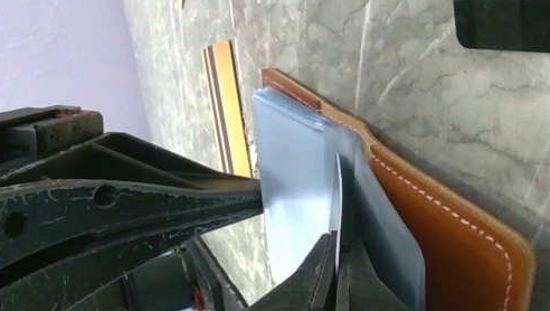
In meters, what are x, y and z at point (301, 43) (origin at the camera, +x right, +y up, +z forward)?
(0.011, 0.042, 0.186)

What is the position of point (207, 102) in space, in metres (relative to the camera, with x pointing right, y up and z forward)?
(-0.045, 0.037, 0.356)

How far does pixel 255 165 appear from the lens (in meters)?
0.273

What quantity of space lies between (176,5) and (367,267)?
12.74 inches

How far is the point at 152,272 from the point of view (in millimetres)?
512

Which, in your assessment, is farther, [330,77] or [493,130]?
[330,77]

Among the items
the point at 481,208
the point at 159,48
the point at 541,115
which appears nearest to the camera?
the point at 541,115

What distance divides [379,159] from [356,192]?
14 millimetres

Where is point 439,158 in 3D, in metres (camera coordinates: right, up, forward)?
(0.042, -0.001, 0.118)

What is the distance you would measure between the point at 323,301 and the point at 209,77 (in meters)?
0.257

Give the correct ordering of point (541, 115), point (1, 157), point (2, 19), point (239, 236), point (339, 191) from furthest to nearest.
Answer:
point (2, 19) → point (239, 236) → point (1, 157) → point (339, 191) → point (541, 115)

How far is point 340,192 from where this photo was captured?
147 mm

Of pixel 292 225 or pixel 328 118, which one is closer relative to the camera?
pixel 328 118

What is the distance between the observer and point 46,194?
16.2 cm

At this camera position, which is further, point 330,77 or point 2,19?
point 2,19

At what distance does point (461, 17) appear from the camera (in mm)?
101

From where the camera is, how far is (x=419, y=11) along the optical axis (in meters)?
0.116

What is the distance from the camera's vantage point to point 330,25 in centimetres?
16.1

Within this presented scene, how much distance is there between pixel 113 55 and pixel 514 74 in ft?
2.359

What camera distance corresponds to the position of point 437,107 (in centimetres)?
11.5

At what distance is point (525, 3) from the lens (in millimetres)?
83

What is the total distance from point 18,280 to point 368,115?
11.7 cm

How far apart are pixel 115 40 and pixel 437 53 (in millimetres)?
695
